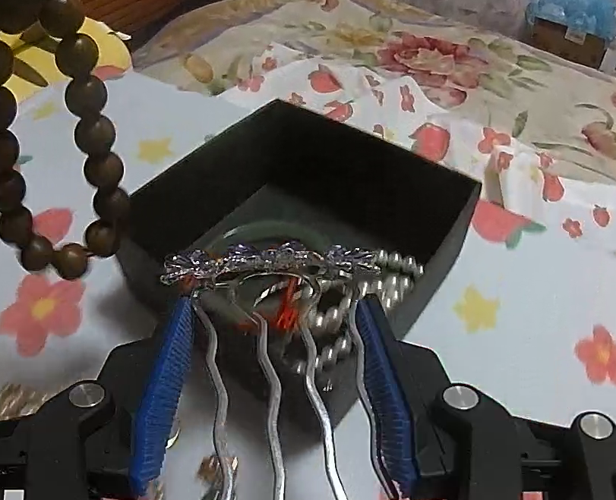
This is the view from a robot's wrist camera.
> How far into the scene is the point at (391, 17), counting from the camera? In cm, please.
118.1 cm.
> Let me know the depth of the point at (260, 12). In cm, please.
108.0 cm.
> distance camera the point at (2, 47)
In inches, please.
3.7 in.
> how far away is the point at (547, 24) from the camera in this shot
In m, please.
1.431 m.
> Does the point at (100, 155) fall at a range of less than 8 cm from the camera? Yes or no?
No.
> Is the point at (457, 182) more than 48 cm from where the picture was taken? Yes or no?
No.
